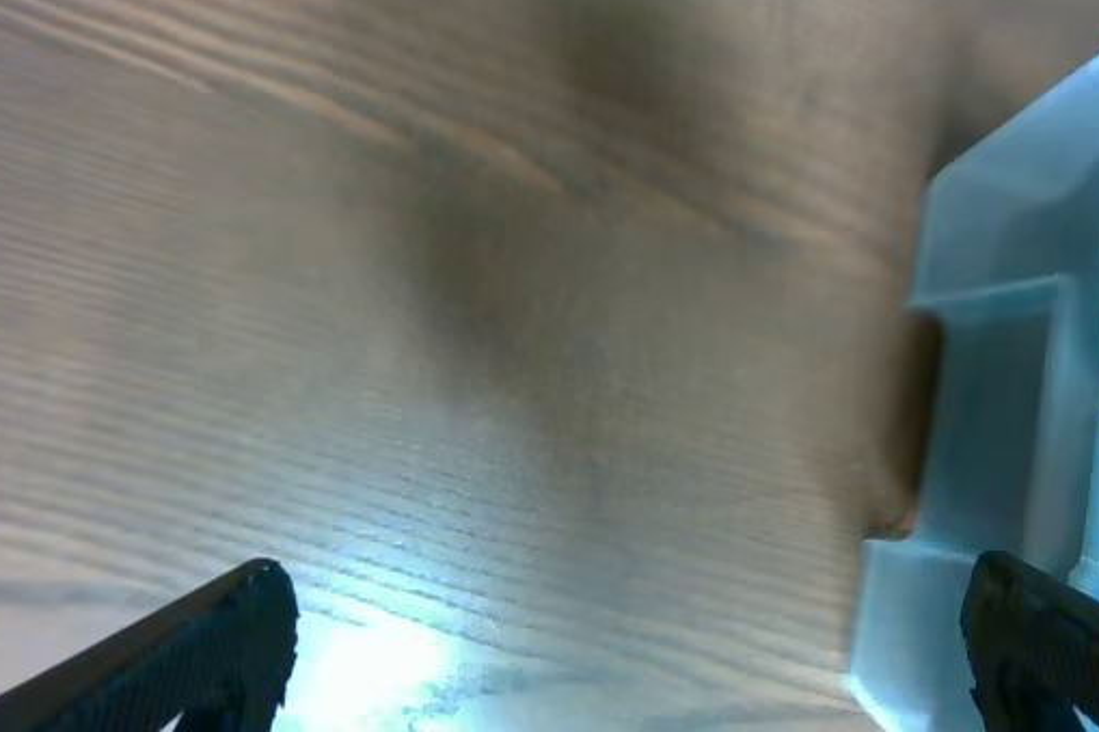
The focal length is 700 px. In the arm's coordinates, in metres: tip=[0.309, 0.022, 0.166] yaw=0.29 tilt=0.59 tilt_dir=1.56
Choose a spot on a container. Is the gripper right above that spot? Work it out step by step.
Container: pixel (1067, 484)
Where the gripper would land: (518, 479)
Error right in the image ≈ 0.134 m
Error up in the image ≈ 0.007 m
Image right, in the arm's axes = (cos(yaw), sin(yaw)) = (cos(0.29), sin(0.29)) = (0.958, 0.286)
Image up, in the arm's axes = (-sin(yaw), cos(yaw)) = (-0.286, 0.958)
Move = error right · image right + error up · image up = 0.134 · (0.958, 0.286) + 0.007 · (-0.286, 0.958) = (0.126, 0.045) m
Target = tip + move = (0.309, 0.022) + (0.126, 0.045) = (0.435, 0.067) m
Length of the move = √(0.126² + 0.045²) = 0.134 m
Lined up (within 0.02 m)? 0.134 ≥ 0.02, so no
